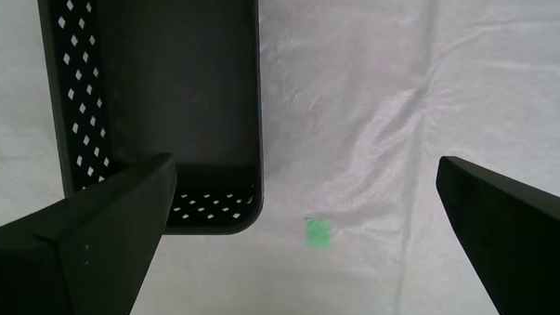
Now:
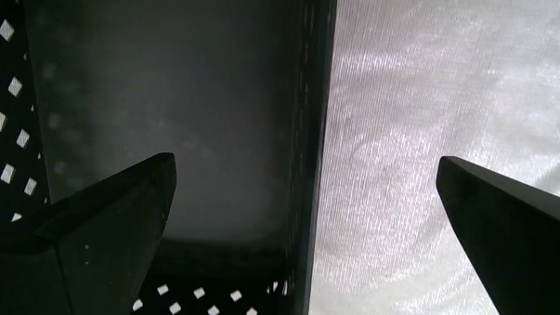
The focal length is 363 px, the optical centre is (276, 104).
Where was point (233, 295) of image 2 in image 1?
[228, 195]
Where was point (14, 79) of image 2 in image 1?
[95, 68]
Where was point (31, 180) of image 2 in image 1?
[103, 129]
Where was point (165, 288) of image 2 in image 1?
[185, 195]
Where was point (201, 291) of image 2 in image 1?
[207, 195]
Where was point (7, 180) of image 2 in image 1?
[93, 125]
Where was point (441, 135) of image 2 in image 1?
[342, 83]
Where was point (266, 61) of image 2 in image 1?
[237, 47]
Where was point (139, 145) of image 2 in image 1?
[166, 104]
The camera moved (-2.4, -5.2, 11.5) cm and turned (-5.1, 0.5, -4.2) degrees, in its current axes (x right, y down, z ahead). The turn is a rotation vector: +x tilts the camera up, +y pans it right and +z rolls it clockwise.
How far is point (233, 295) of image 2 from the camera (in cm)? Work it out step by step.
Same point in image 1: (228, 195)
Lens distortion: small
Corrected for the turn = (228, 195) rotated by (5.1, -0.5, 4.2) degrees = (220, 158)
Shift in y = 158 − 295 = -137 px
Pixels from centre = 158 − 104 = 54 px
Depth = (focal length × move down − pixels from centre × move ahead) / shift = (363 × (-5.2) − 54 × 11.5) / (-137) = (-1887.6 − 621) / (-137) = -2508.6 / (-137) = 18.3 cm
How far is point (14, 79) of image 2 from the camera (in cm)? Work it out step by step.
Same point in image 1: (95, 68)
Lens distortion: small
Corrected for the turn = (95, 68) rotated by (5.1, -0.5, 4.2) degrees = (93, 21)
Shift in x = 93 − 14 = 79 px
Pixels from centre = 93 − 276 = -183 px
Depth = (focal length × move right − pixels from centre × move ahead) / shift = (363 × (-2.4) − (-183) × 11.5) / 79 = (-871.2 − (-2104.5)) / 79 = 1233.3 / 79 = 15.6 cm
